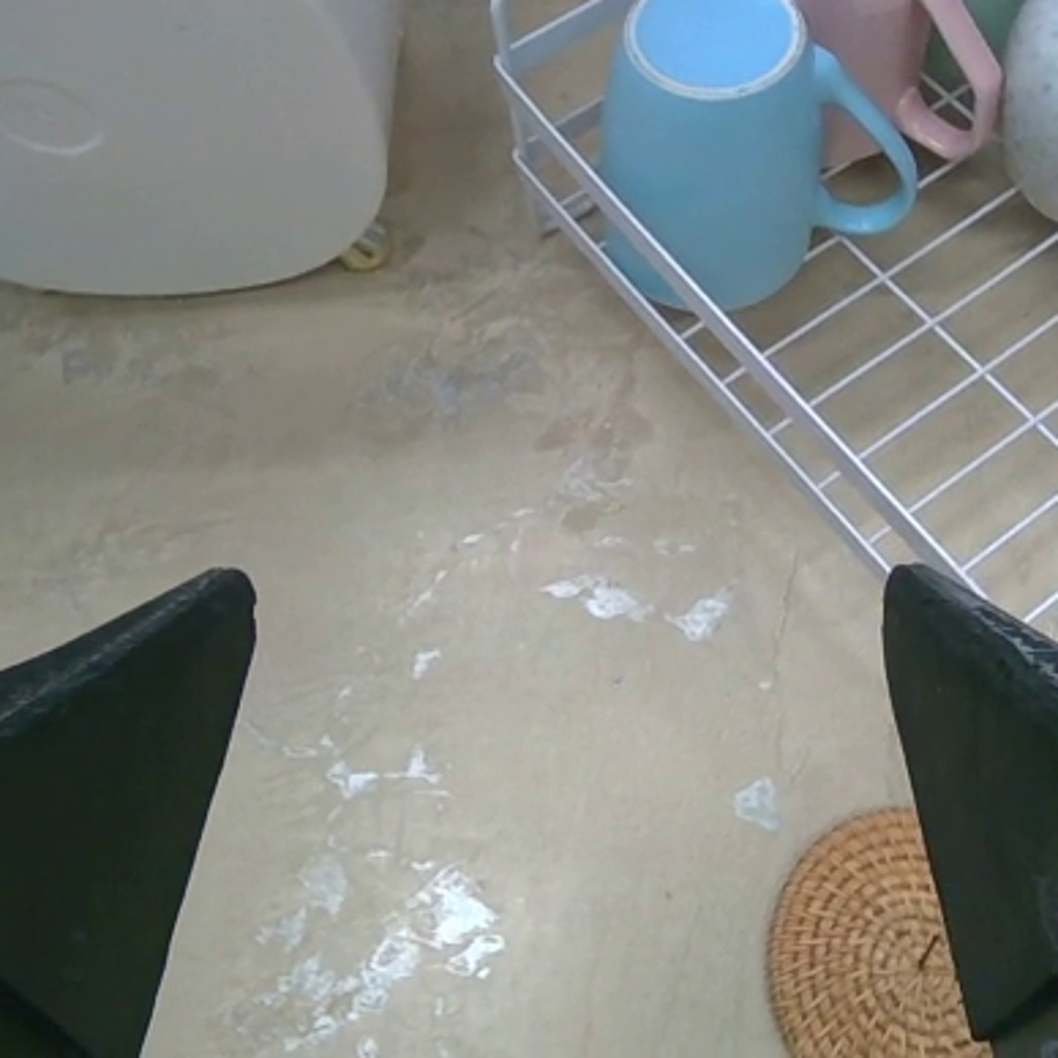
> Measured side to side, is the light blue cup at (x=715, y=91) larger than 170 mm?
No.
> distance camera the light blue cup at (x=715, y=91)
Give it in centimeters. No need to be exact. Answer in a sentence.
The light blue cup at (x=715, y=91) sits 33 cm from the camera.
